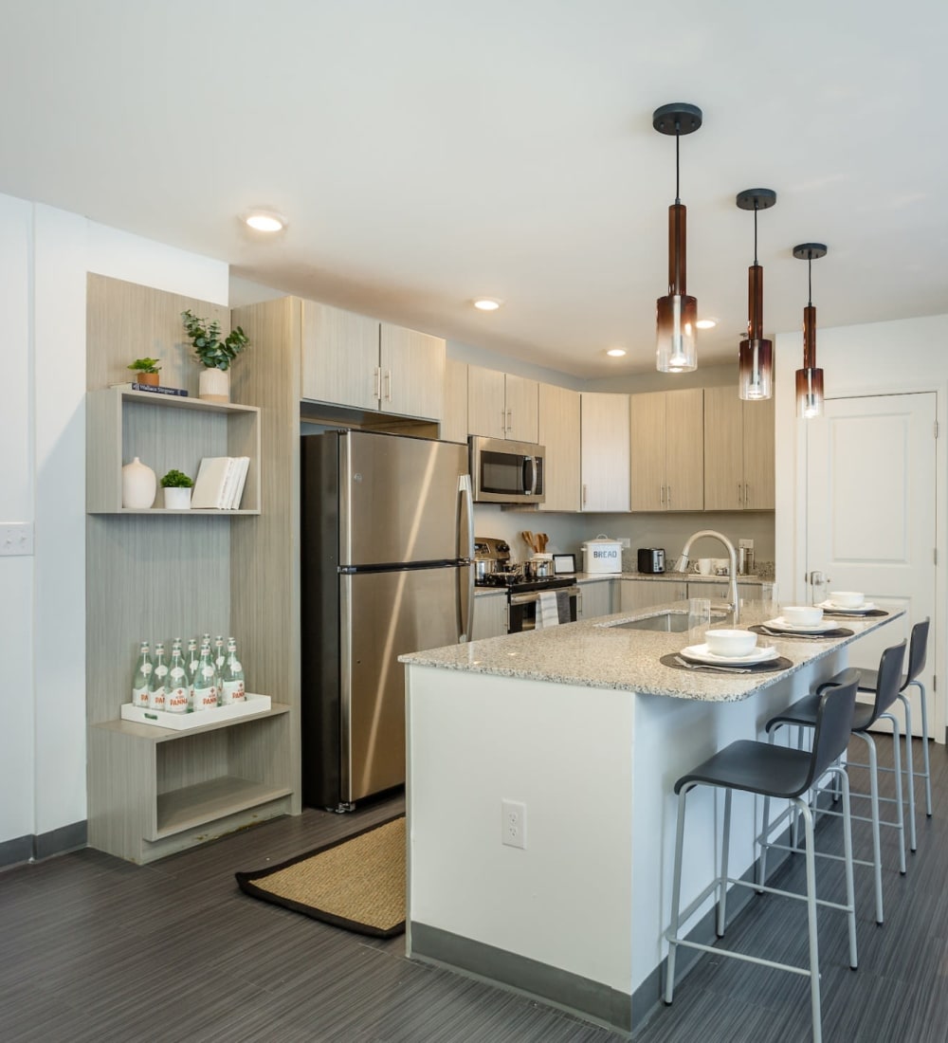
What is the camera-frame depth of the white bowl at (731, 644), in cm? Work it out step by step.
Edges: (705, 642), (757, 642)
Actual size across the view: about 14.0 cm
Size in the image = 757 - 705 = 52 px
Focal length: about 820 px
Depth = focal length * actual size / size in the image = 820 * 14.0 / 52 = 220.8 cm
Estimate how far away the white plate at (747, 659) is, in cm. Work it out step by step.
Edges: (679, 653), (779, 656)
Actual size across the view: about 27.1 cm
Size in the image = sqrt((779 - 679)^2 + (656 - 653)^2) = 100 px
Depth = focal length * actual size / size in the image = 820 * 27.1 / 100 = 222.2 cm
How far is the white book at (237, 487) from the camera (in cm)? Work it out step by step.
Edges: (243, 457), (232, 510)
Actual size across the view: about 23.7 cm
Size in the image = sqrt((243 - 232)^2 + (510 - 457)^2) = 54 px
Depth = focal length * actual size / size in the image = 820 * 23.7 / 54 = 359.9 cm
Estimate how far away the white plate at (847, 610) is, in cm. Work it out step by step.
Edges: (821, 609), (882, 612)
Actual size across the view: about 25.7 cm
Size in the image = sqrt((882 - 821)^2 + (612 - 609)^2) = 61 px
Depth = focal length * actual size / size in the image = 820 * 25.7 / 61 = 345.5 cm
